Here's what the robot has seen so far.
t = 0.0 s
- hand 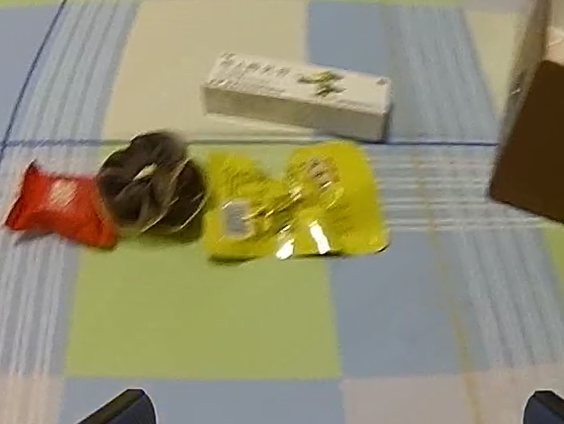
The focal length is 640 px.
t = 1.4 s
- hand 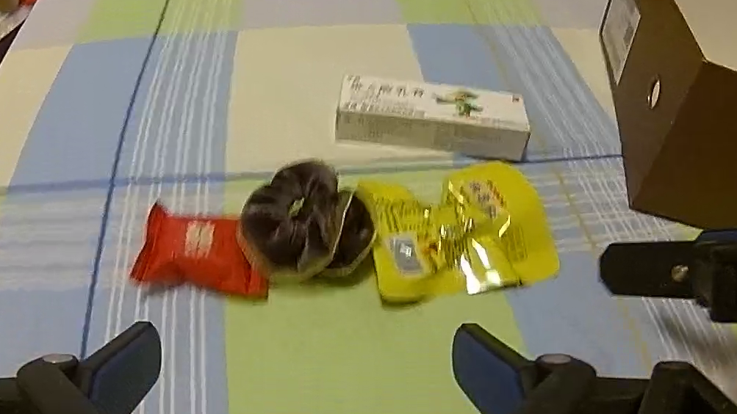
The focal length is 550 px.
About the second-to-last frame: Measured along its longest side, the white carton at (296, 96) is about 5.1 in.
